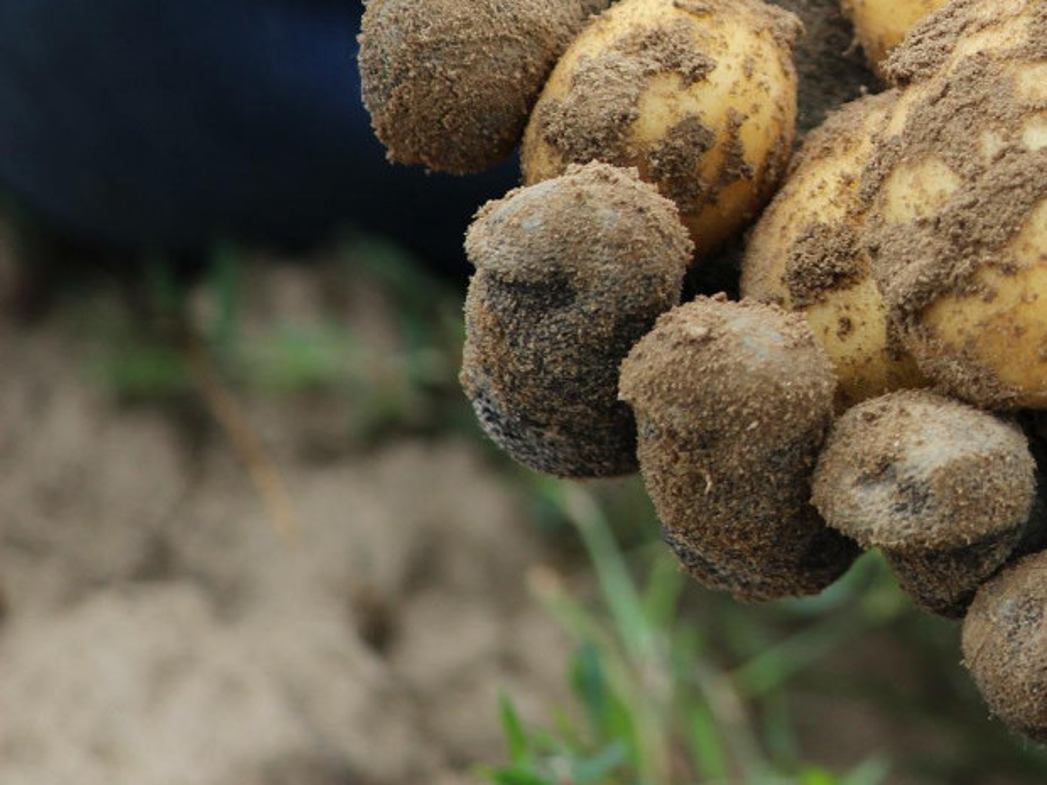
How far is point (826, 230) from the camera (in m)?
1.00
